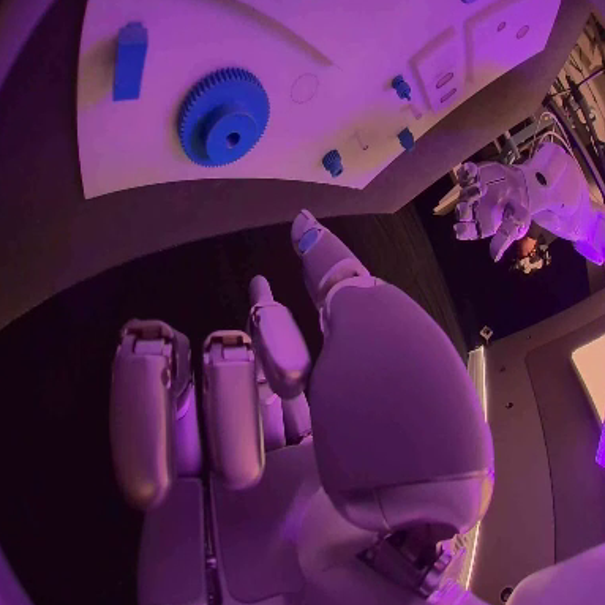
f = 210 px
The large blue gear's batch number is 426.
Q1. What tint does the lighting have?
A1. Purple

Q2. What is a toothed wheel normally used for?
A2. Transmitting rotation between machine parts

Q3. Guess how far the gear seen at (225, 116) is from the lens.
A3. 10.1 centimeters

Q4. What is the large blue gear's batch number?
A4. 426

Q5. Does the spot at (438, 169) or the spot at (204, 139) sit farther from the camera?
A5. the spot at (438, 169)

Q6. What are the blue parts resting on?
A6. A pale, flat board

